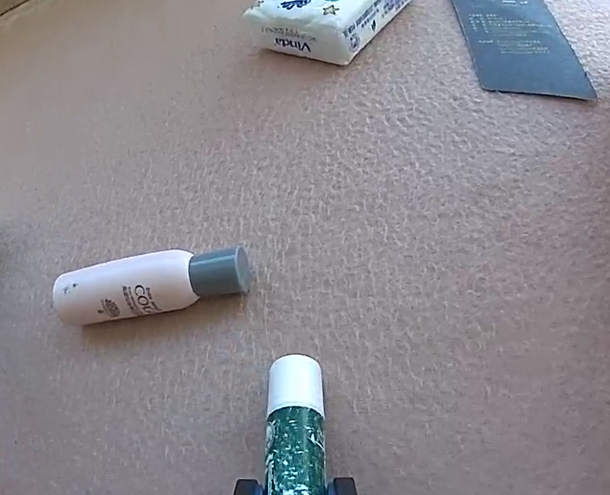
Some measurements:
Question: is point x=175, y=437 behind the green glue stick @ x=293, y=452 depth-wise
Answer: Yes

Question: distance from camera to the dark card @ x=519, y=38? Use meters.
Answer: Approx. 0.211 meters

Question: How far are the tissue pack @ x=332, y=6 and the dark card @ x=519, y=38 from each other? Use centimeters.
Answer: Approx. 8.8 centimeters

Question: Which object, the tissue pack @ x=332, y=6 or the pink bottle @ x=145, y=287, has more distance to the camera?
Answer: The tissue pack

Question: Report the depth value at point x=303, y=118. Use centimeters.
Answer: Approx. 20.8 centimeters

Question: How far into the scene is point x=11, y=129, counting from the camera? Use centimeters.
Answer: Approx. 27.9 centimeters

